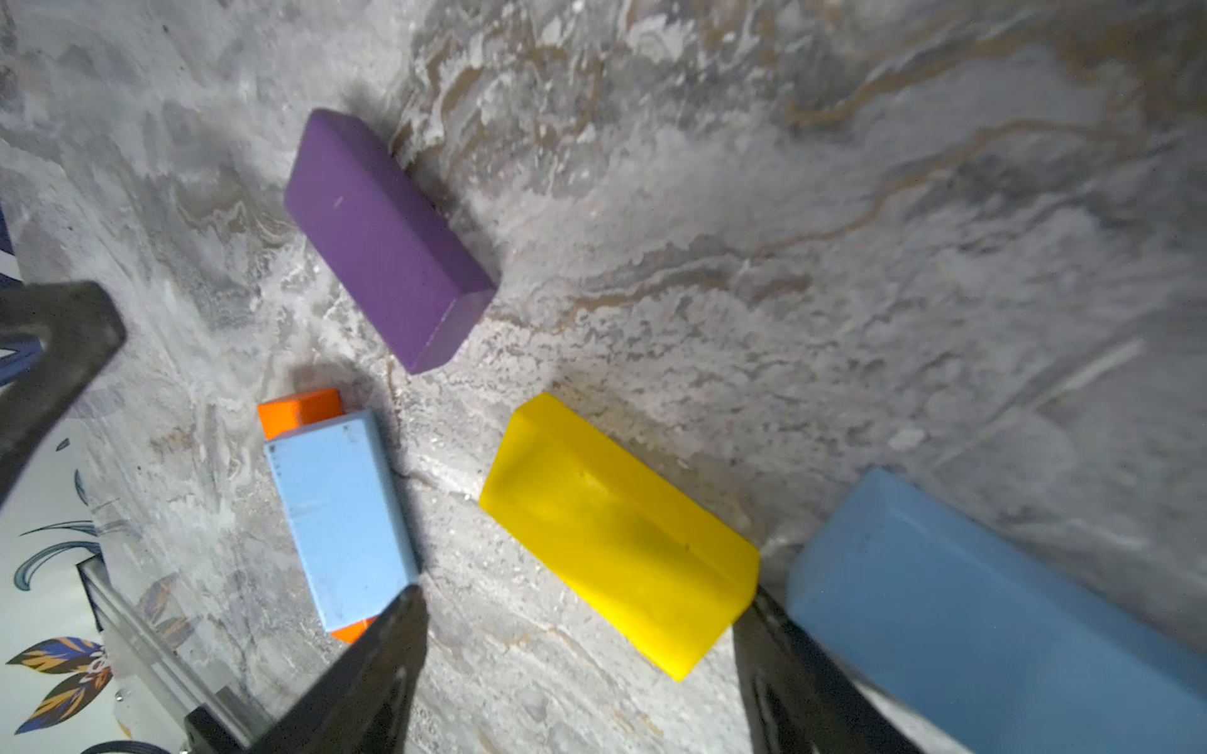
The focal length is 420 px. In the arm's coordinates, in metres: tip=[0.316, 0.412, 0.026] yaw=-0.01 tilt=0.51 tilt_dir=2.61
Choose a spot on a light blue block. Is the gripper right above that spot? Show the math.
Light blue block: pixel (329, 464)
Where the gripper would land: (590, 611)
Error right in the image ~ -0.089 m
Error up in the image ~ 0.015 m
Image right, in the arm's axes = (cos(yaw), sin(yaw)) = (cos(-0.01), sin(-0.01)) = (1.000, -0.010)
Image up, in the arm's axes = (-sin(yaw), cos(yaw)) = (0.010, 1.000)
Move = error right * image right + error up * image up = -0.089 * (1.000, -0.010) + 0.015 * (0.010, 1.000) = (-0.089, 0.016) m
New position = tip + move = (0.316, 0.412) + (-0.089, 0.016) = (0.227, 0.428) m
Length of the move = sqrt((-0.089)**2 + 0.016**2) = 0.090 m
Lined up (within 0.02 m)? 0.090 >= 0.02, so no
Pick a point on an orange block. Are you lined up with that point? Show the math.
Orange block: pixel (291, 412)
Where the gripper would land: (590, 611)
Error right in the image ~ -0.110 m
Error up in the image ~ 0.027 m
Image right, in the arm's axes = (cos(yaw), sin(yaw)) = (cos(-0.01), sin(-0.01)) = (1.000, -0.010)
Image up, in the arm's axes = (-sin(yaw), cos(yaw)) = (0.010, 1.000)
Move = error right * image right + error up * image up = -0.110 * (1.000, -0.010) + 0.027 * (0.010, 1.000) = (-0.110, 0.028) m
New position = tip + move = (0.316, 0.412) + (-0.110, 0.028) = (0.206, 0.440) m
Length of the move = sqrt((-0.110)**2 + 0.028**2) = 0.114 m
Lined up (within 0.02 m)? 0.114 >= 0.02, so no
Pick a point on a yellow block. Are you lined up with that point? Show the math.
Yellow block: pixel (647, 556)
Where the gripper would land: (590, 611)
Error right in the image ~ 0.013 m
Error up in the image ~ 0.017 m
Image right, in the arm's axes = (cos(yaw), sin(yaw)) = (cos(-0.01), sin(-0.01)) = (1.000, -0.010)
Image up, in the arm's axes = (-sin(yaw), cos(yaw)) = (0.010, 1.000)
Move = error right * image right + error up * image up = 0.013 * (1.000, -0.010) + 0.017 * (0.010, 1.000) = (0.013, 0.017) m
New position = tip + move = (0.316, 0.412) + (0.013, 0.017) = (0.329, 0.429) m
Length of the move = sqrt(0.013**2 + 0.017**2) = 0.021 m
Lined up (within 0.02 m)? 0.021 >= 0.02, so no
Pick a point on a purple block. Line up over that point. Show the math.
Purple block: pixel (421, 289)
Where the gripper would land: (590, 611)
Error right in the image ~ -0.044 m
Error up in the image ~ 0.066 m
Image right, in the arm's axes = (cos(yaw), sin(yaw)) = (cos(-0.01), sin(-0.01)) = (1.000, -0.010)
Image up, in the arm's axes = (-sin(yaw), cos(yaw)) = (0.010, 1.000)
Move = error right * image right + error up * image up = -0.044 * (1.000, -0.010) + 0.066 * (0.010, 1.000) = (-0.043, 0.066) m
New position = tip + move = (0.316, 0.412) + (-0.043, 0.066) = (0.273, 0.478) m
Length of the move = sqrt((-0.043)**2 + 0.066**2) = 0.079 m
Lined up already (within 0.02 m)? 0.079 >= 0.02, so no
